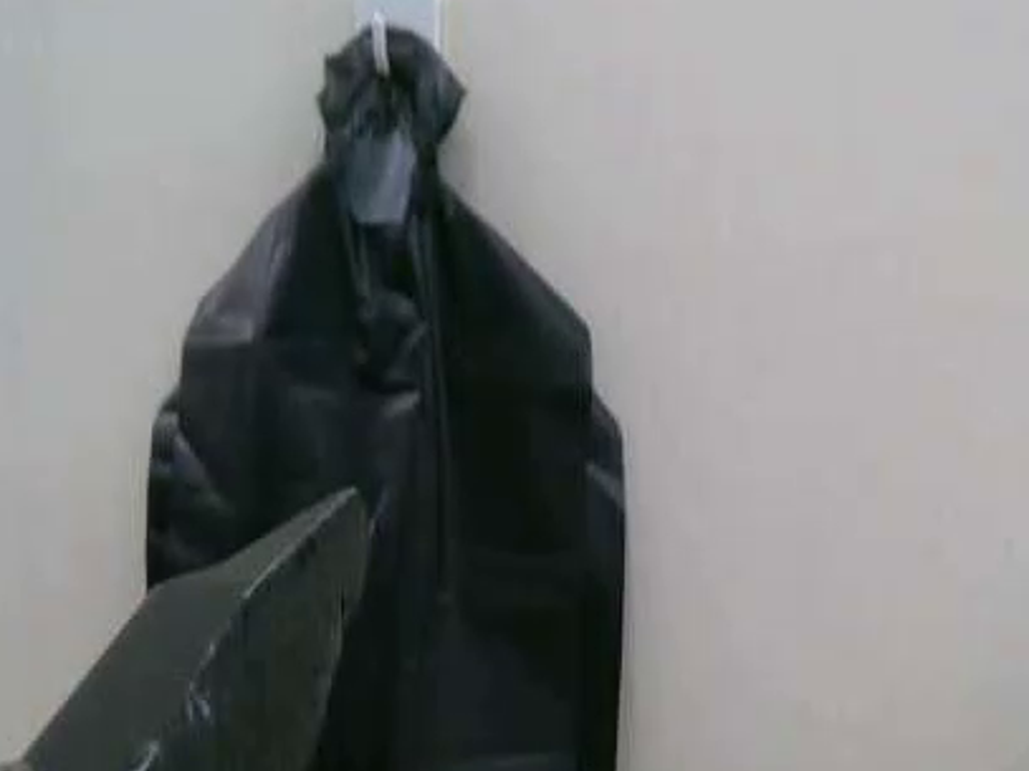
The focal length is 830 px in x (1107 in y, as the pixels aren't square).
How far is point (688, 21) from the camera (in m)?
0.485
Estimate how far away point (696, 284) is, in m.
0.509
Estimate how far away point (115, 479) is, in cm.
55.0
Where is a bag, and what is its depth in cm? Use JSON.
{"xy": [377, 347], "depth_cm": 47.8}
